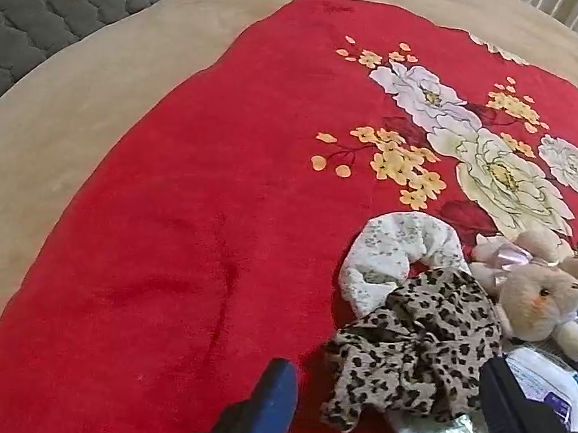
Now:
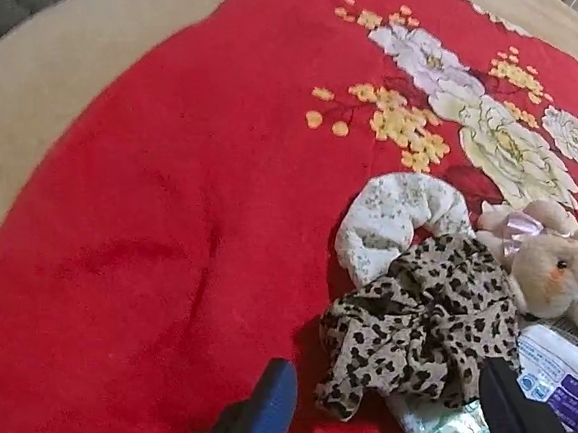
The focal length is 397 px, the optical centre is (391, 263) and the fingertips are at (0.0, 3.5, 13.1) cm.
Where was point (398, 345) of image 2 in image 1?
[392, 367]
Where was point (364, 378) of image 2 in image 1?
[361, 396]
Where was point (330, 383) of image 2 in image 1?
[333, 401]
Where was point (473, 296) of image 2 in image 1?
[460, 324]
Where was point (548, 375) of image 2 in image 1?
[531, 393]
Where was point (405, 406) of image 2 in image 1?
[401, 421]
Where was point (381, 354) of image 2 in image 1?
[376, 375]
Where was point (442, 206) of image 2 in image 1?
[436, 242]
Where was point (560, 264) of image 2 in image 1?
[543, 291]
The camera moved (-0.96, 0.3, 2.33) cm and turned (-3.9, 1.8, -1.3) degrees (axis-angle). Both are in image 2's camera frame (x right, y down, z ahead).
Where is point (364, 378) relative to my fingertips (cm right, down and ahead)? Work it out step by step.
In image 1: (361, 396)
Lens distortion: too large to triangulate
Depth ≈ 14.0 cm
Right of the camera ≈ -1.0 cm
Down from the camera ≈ 4.2 cm
From the fingertips = (right, down, depth) - fingertips = (-1.0, 4.2, 14.0) - (0.0, 3.5, 13.1) = (-1.0, 0.7, 0.9) cm
Between the fingers? maybe
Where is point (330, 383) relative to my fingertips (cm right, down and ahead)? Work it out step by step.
In image 1: (333, 401)
Lens distortion: too large to triangulate
Depth ≈ 14.0 cm
Right of the camera ≈ -2.2 cm
Down from the camera ≈ 4.4 cm
From the fingertips = (right, down, depth) - fingertips = (-2.2, 4.4, 14.0) - (0.0, 3.5, 13.1) = (-2.2, 0.9, 0.9) cm
Between the fingers? maybe
